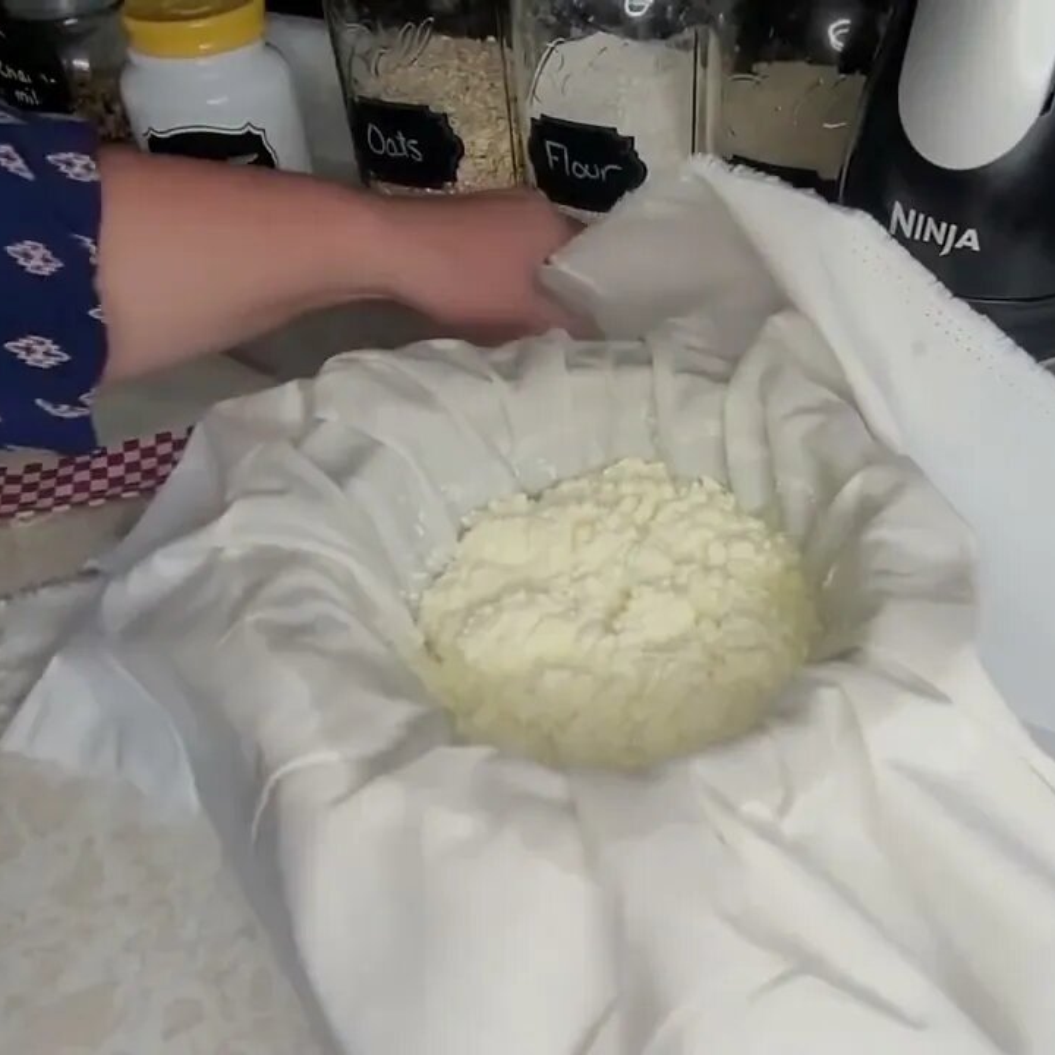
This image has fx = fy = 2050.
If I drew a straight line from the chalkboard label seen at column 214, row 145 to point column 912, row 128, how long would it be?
About 0.392 meters.

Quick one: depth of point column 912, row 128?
About 0.917 meters.

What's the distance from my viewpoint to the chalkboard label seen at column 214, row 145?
About 1.096 meters.

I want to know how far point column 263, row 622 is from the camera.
About 0.784 meters.

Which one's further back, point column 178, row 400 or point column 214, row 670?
Point column 178, row 400.

